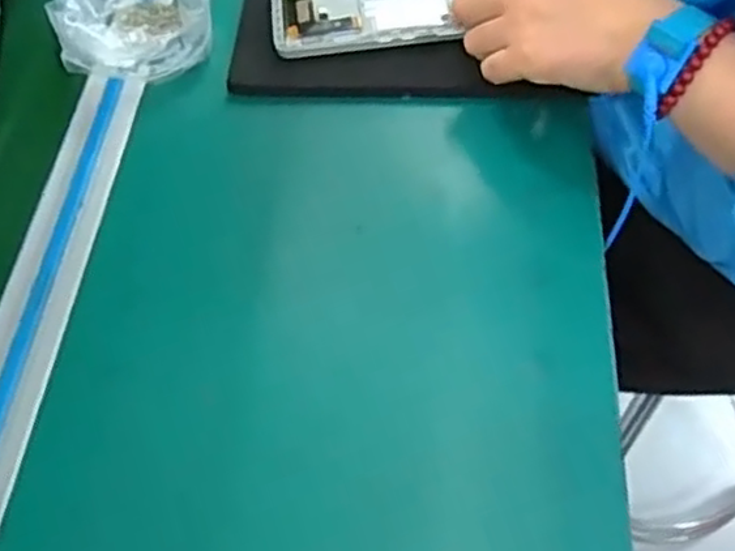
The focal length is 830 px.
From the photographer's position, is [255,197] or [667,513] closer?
[255,197]

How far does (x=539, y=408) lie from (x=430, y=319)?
8.1 cm

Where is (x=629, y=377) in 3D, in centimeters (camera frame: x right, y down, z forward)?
(19.0, 7.3, 60.1)

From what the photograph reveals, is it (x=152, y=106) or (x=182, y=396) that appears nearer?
(x=182, y=396)

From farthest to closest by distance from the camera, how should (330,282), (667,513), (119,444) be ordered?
(667,513), (330,282), (119,444)

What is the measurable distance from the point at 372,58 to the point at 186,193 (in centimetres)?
15.2

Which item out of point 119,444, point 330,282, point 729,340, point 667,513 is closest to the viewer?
point 119,444

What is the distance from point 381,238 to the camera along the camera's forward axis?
51.2cm

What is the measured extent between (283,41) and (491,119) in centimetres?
15.2

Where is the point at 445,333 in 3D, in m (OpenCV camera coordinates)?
(0.045, 0.032, 0.477)

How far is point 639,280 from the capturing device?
0.59m

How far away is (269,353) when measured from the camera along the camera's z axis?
18.92 inches

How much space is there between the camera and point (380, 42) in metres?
0.55

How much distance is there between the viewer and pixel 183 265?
50.4 centimetres

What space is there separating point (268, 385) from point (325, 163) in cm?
15.0

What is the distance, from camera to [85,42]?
1.741 feet

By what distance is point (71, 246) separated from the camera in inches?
19.42

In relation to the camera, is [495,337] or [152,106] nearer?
[495,337]

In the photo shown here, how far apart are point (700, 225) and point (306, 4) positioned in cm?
30.9

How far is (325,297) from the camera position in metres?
0.50

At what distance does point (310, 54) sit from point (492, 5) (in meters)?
0.14

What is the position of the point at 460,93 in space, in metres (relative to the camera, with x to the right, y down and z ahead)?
(0.061, -0.120, 0.532)

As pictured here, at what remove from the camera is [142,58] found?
21.26 inches
